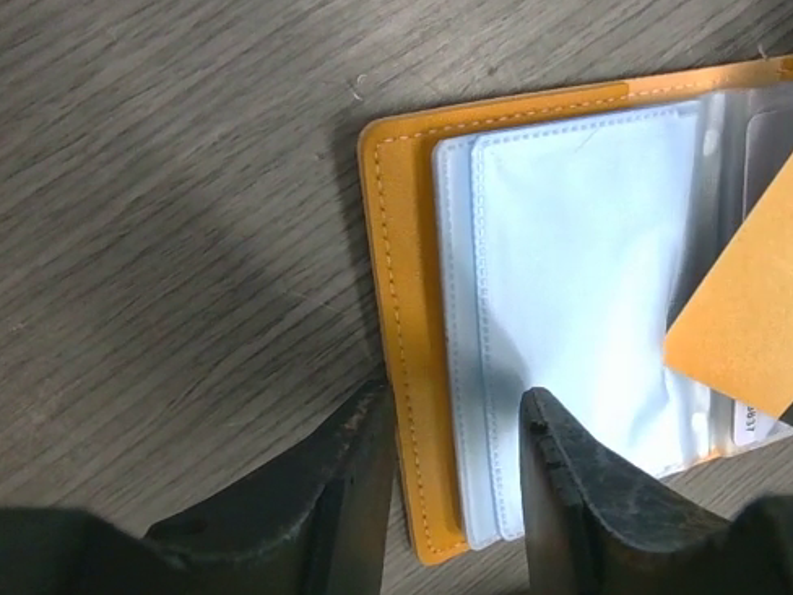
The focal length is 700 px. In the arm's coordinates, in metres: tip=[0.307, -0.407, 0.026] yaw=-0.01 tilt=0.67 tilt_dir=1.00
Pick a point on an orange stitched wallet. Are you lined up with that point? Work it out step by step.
Orange stitched wallet: pixel (400, 138)
Going straight down, the gripper lands at: (451, 389)
Error right in the picture ~ -0.011 m
Error up in the picture ~ 0.052 m
Picture right, in the arm's axes = (cos(yaw), sin(yaw)) = (cos(-0.01), sin(-0.01)) = (1.000, -0.010)
Picture up, in the arm's axes = (-sin(yaw), cos(yaw)) = (0.010, 1.000)
Move = error right * picture right + error up * picture up = -0.011 * (1.000, -0.010) + 0.052 * (0.010, 1.000) = (-0.010, 0.052) m
New position = tip + move = (0.307, -0.407) + (-0.010, 0.052) = (0.297, -0.355) m
Distance to move = sqrt((-0.010)**2 + 0.052**2) = 0.053 m
Lined up (within 0.02 m)? 0.053 >= 0.02, so no
